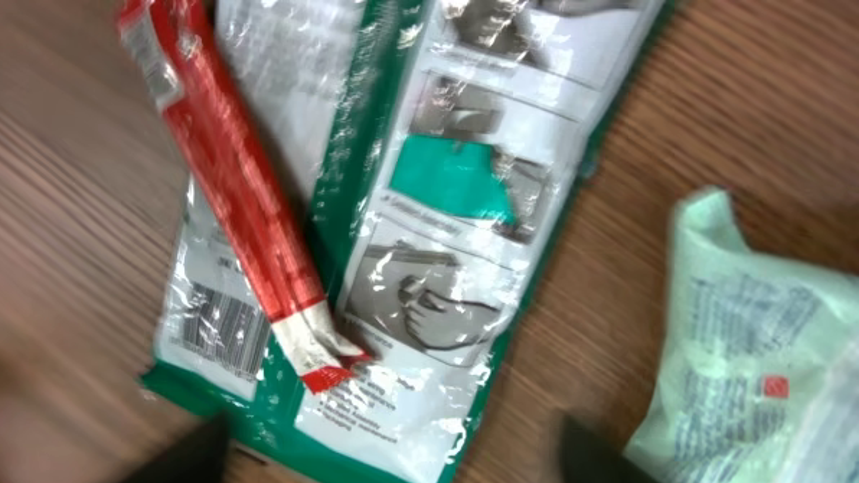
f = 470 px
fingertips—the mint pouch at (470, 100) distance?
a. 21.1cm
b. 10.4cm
b. 10.4cm

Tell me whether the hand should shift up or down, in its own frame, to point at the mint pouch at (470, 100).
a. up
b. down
a. up

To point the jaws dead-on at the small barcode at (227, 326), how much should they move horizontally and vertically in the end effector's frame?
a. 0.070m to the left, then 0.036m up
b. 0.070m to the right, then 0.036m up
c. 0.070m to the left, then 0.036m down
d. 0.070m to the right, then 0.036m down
c. 0.070m to the left, then 0.036m down

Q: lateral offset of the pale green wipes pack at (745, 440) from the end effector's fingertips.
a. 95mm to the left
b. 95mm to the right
b. 95mm to the right

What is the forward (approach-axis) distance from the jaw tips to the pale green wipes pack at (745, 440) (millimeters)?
22mm

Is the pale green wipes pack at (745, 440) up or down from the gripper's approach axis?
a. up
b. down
b. down

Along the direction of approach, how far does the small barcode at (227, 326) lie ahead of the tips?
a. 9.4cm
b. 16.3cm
a. 9.4cm

